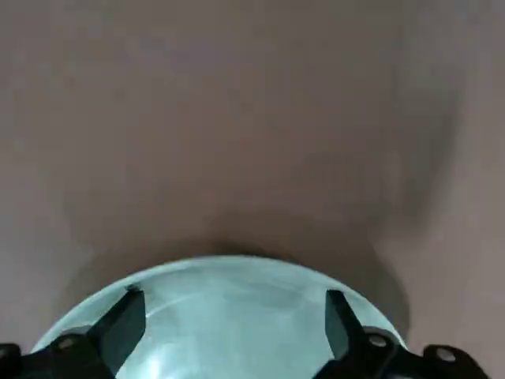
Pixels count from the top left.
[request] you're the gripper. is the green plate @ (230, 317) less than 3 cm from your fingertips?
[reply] yes
